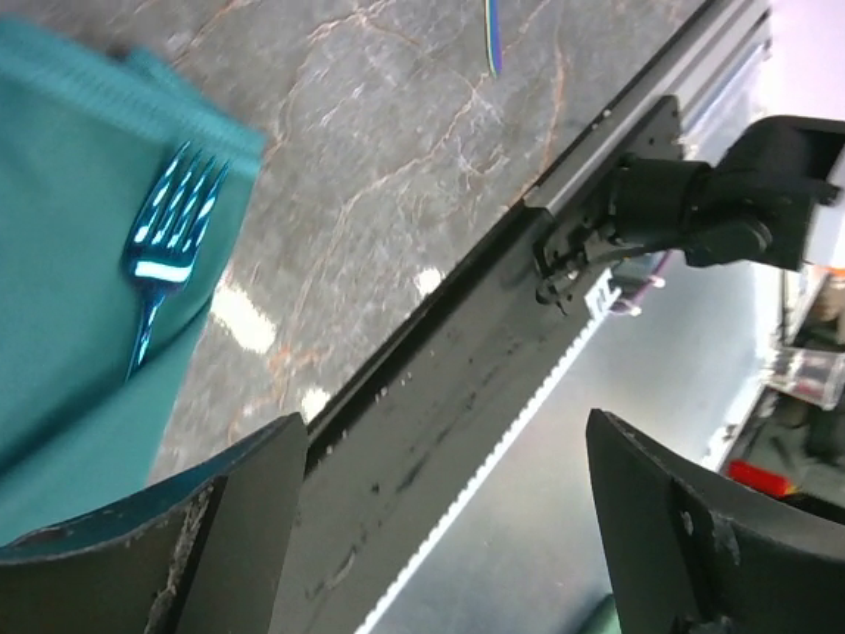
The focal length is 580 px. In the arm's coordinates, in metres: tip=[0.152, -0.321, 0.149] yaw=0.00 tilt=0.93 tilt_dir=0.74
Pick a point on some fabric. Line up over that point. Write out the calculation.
Fabric: at (78, 128)
Going straight down, the gripper lands at: (213, 327)
Gap right in the picture ≈ -0.043 m
Gap up in the picture ≈ 0.077 m
Picture right, in the arm's axes = (cos(yaw), sin(yaw)) = (cos(0.00), sin(0.00)) = (1.000, 0.000)
Picture up, in the arm's axes = (-sin(yaw), cos(yaw)) = (0.000, 1.000)
Move = gap right × picture right + gap up × picture up = -0.043 × (1.000, 0.000) + 0.077 × (0.000, 1.000) = (-0.043, 0.077) m
New position = tip + move = (0.152, -0.321) + (-0.043, 0.077) = (0.109, -0.244) m
Length of the move = √((-0.043)² + 0.077²) = 0.088 m
Lined up before the move (within 0.02 m)? 0.088 ≥ 0.02, so no
